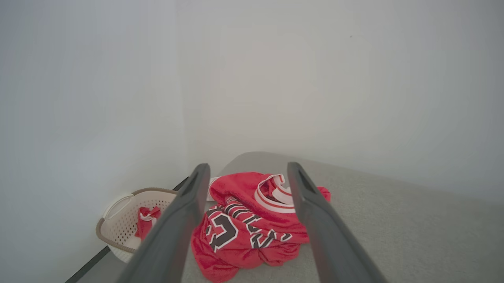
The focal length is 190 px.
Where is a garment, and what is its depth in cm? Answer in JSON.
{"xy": [248, 219], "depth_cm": 25.9}
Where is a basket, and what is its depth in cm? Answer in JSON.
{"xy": [121, 219], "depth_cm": 59.4}
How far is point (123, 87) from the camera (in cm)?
53.1
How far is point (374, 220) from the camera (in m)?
0.325
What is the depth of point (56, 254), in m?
0.436
